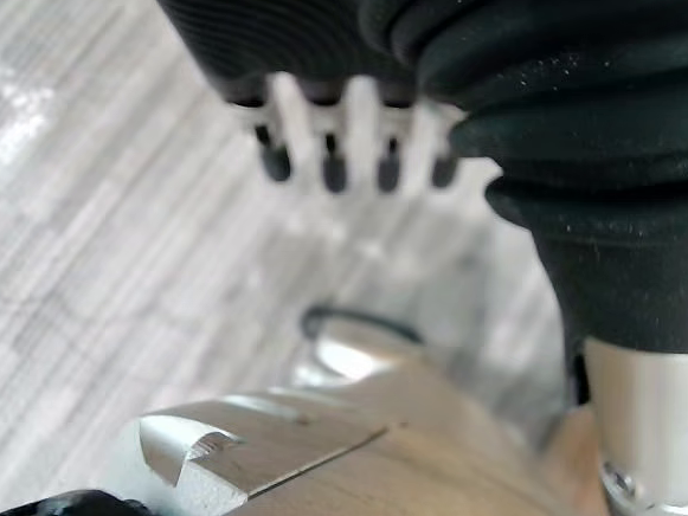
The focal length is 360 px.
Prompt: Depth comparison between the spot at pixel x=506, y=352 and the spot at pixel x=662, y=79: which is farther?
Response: The spot at pixel x=506, y=352 is the farther one.

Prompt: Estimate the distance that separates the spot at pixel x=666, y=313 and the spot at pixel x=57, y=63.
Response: Around 73.5 centimetres, point to point.

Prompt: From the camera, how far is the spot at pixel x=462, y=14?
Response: About 5.5 centimetres.

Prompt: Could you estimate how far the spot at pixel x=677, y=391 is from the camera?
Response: The depth is 6.6 centimetres.

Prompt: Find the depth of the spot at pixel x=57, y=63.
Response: I'd say 53.4 centimetres.

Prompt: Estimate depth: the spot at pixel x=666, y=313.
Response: Somewhere near 6.3 centimetres.

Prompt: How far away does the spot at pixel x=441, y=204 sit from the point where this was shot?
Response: Somewhere near 54.9 centimetres.

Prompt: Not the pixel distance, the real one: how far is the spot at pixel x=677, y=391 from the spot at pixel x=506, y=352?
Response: Close to 52.0 centimetres.

